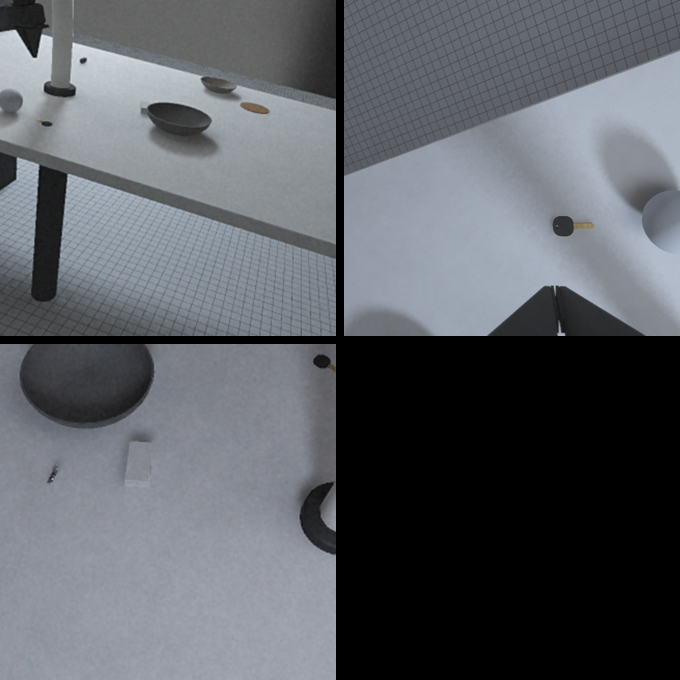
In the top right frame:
end effector approach distance the key located at x=568, y=226: 16 centimetres
end effector approach distance the ball located at x=678, y=222: 9 centimetres
the key located at x=568, y=226 lateral displacement from the jaws: right by 3 centimetres
end effector centering move for the ball located at x=678, y=222: right by 11 centimetres / up by 1 centimetre
